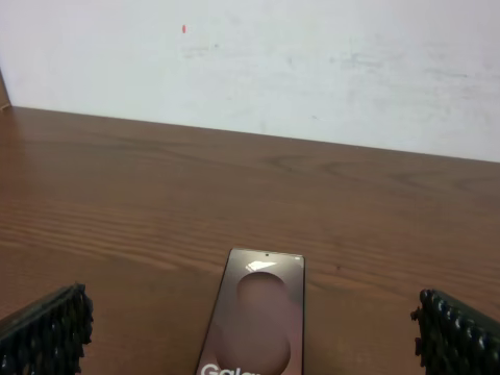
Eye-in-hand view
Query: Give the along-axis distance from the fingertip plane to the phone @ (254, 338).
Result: 5 inches along the approach axis.
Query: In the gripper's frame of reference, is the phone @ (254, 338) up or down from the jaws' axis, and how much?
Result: Move 6 inches down.
